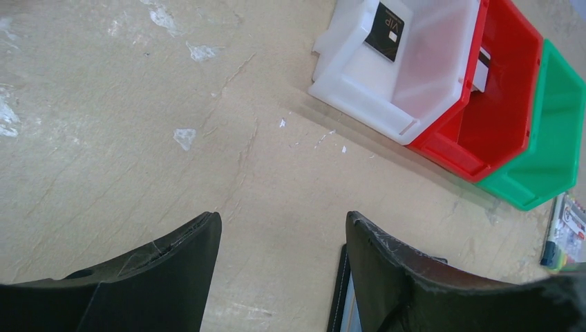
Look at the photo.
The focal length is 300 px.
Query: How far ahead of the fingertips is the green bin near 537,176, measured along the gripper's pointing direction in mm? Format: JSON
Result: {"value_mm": 178}
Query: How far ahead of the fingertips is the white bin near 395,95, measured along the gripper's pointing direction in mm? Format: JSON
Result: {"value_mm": 199}
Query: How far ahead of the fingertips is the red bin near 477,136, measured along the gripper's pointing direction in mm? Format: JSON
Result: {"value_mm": 191}
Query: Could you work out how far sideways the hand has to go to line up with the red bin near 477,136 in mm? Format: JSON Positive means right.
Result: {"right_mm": 228}
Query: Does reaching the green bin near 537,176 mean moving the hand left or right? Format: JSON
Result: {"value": "right"}
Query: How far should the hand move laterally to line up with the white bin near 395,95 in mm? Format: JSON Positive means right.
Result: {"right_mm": 117}
